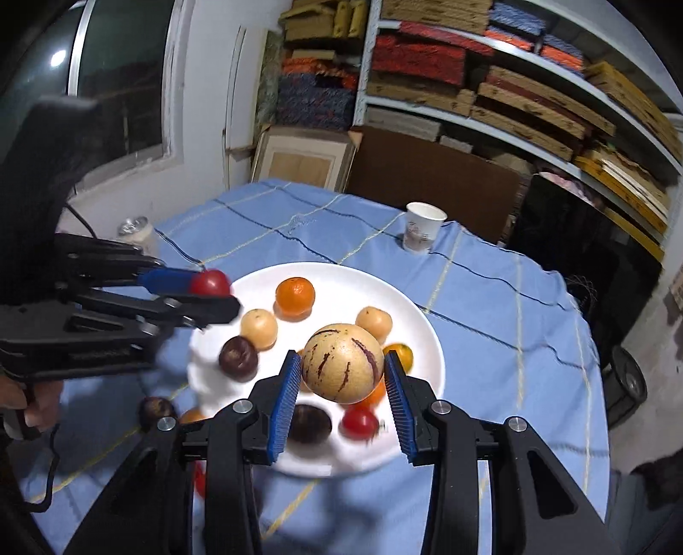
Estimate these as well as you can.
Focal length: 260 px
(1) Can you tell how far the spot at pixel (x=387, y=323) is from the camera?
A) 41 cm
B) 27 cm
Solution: B) 27 cm
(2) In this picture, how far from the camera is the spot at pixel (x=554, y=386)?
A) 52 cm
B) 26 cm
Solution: B) 26 cm
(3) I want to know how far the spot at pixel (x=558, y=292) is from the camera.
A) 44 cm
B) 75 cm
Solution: A) 44 cm
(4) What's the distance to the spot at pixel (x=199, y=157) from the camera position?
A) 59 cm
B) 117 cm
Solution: B) 117 cm
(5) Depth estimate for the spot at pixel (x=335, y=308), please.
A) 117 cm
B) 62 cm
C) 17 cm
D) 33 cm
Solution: D) 33 cm
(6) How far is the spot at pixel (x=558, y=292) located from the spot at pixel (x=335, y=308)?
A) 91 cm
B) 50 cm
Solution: B) 50 cm
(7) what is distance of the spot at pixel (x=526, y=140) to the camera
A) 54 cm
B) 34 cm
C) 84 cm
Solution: C) 84 cm
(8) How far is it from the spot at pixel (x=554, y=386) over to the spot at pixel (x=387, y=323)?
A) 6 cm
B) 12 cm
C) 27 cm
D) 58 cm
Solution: C) 27 cm
